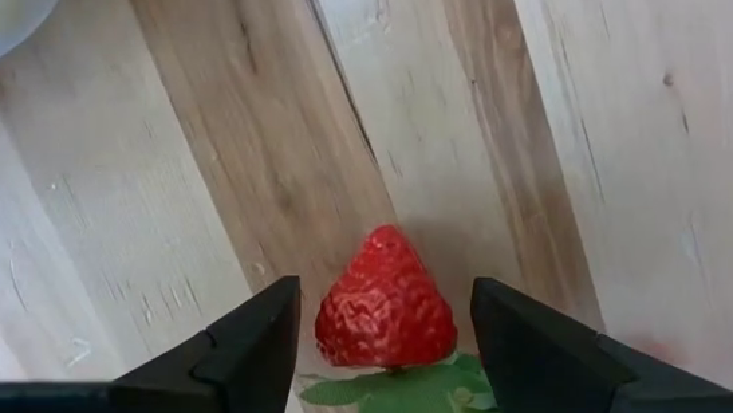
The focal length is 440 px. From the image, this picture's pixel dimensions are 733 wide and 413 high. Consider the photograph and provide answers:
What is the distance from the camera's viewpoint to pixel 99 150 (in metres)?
0.109

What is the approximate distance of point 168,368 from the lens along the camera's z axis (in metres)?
0.059

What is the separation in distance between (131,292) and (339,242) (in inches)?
2.30

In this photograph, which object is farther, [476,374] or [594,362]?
[476,374]

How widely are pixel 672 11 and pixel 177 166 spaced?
0.416ft

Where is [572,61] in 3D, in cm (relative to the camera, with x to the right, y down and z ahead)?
(5.0, -3.5, 10.8)

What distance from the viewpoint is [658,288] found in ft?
0.383

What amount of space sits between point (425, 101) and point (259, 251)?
0.057 m

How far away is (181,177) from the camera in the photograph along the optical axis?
11.1cm

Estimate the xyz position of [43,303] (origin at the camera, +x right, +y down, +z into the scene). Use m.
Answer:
(-0.089, 0.027, 0.115)

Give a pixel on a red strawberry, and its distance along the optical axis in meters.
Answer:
[385, 305], 0.092 meters

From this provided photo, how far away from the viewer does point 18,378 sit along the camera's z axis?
0.121m

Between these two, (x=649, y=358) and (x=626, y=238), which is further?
(x=626, y=238)

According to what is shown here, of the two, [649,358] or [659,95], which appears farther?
[659,95]

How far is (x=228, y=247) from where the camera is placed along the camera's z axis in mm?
113

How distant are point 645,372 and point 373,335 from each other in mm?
49

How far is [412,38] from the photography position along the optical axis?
0.106 m

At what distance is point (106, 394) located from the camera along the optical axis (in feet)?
0.108
